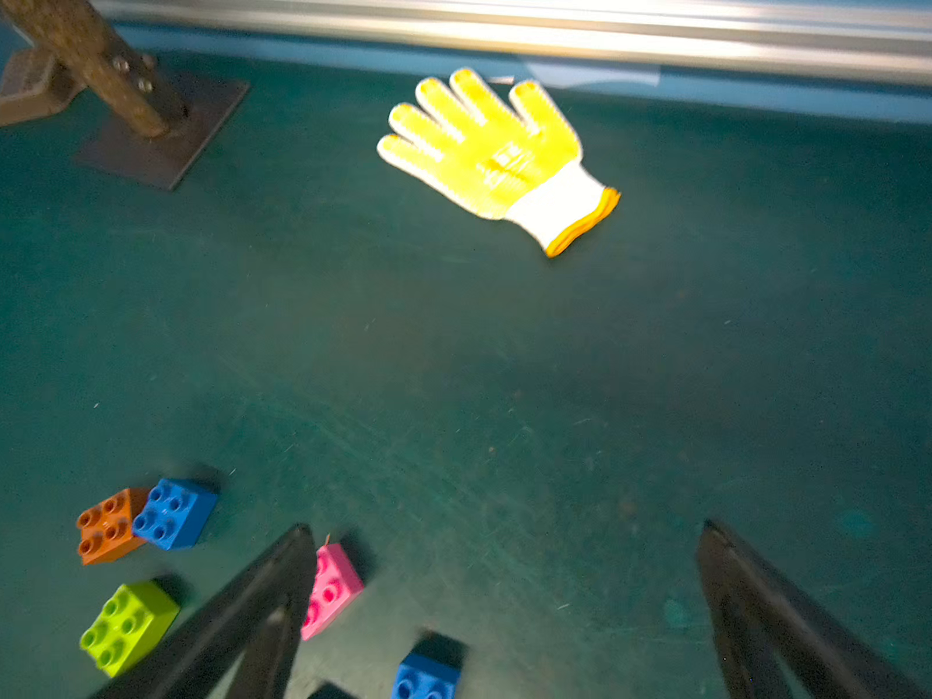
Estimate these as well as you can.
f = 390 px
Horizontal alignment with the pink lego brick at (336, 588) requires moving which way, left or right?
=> left
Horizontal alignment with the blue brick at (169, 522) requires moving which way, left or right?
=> left
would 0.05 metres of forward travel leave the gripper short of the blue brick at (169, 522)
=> yes
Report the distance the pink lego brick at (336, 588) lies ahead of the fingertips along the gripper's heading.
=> 8.1 centimetres
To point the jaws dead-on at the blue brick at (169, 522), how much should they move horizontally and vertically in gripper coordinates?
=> left 21.8 centimetres, then down 12.4 centimetres
